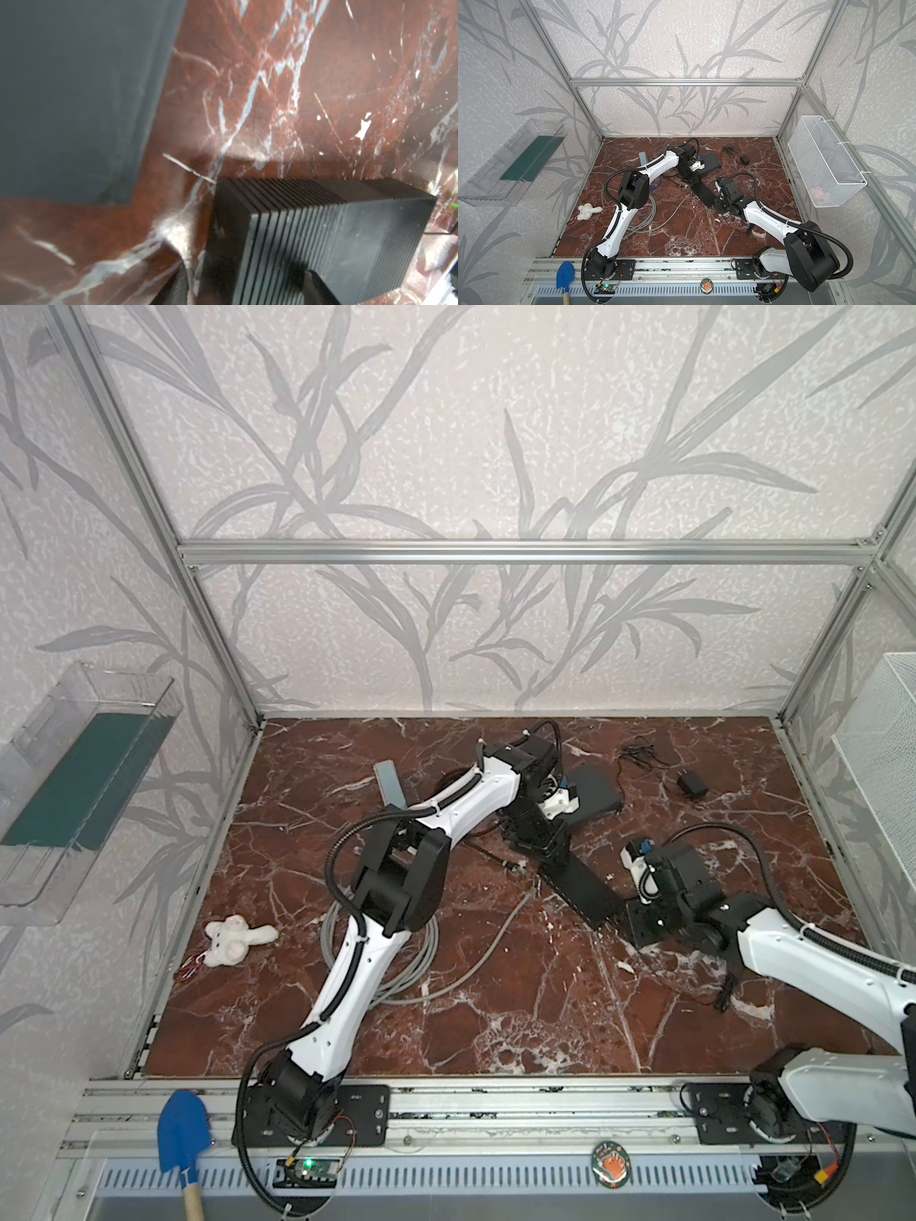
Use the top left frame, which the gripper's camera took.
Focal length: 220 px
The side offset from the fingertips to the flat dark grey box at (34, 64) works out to 0.036 m left.
